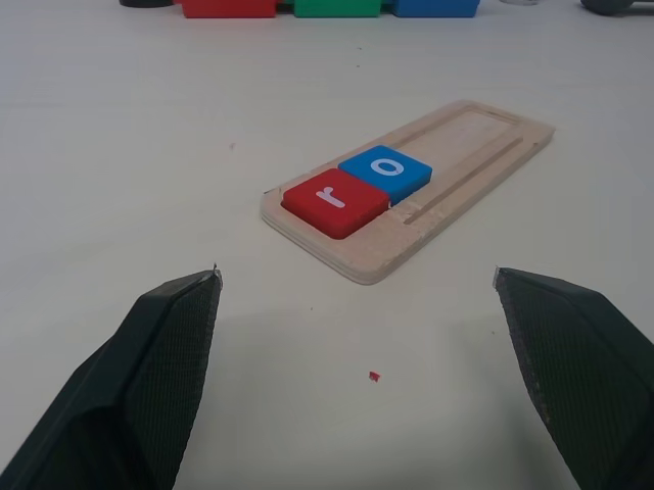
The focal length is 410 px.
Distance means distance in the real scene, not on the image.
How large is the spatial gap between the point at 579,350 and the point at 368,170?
12.1 cm

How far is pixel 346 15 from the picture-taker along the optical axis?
1.485ft

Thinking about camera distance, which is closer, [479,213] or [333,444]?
[333,444]

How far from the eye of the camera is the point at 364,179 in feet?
0.566

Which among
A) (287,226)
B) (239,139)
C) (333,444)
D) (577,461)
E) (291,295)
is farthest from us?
(239,139)

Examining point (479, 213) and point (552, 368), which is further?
point (479, 213)

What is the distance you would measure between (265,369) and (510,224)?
0.378 ft

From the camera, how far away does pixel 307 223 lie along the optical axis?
15.6 centimetres

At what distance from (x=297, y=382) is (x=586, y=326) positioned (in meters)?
0.069

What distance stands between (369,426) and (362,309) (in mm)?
37

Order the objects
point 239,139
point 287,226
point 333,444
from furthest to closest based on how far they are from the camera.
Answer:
point 239,139, point 287,226, point 333,444

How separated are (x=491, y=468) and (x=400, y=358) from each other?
34mm

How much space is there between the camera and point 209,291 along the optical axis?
3.72 inches

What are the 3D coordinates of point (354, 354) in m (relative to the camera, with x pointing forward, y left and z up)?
(0.116, -0.007, -0.031)

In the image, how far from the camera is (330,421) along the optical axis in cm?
10.1

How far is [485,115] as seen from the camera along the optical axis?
0.251 metres

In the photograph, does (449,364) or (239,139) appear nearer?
(449,364)

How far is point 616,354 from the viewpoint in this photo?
65 mm

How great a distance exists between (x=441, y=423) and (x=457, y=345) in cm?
2.4

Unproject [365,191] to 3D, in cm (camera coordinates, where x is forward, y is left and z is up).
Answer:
(16.5, -1.5, 2.3)

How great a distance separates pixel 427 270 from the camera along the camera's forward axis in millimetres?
144

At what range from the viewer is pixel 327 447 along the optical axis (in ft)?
0.315

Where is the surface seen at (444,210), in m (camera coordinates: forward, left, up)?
(0.166, -0.047, 0.015)
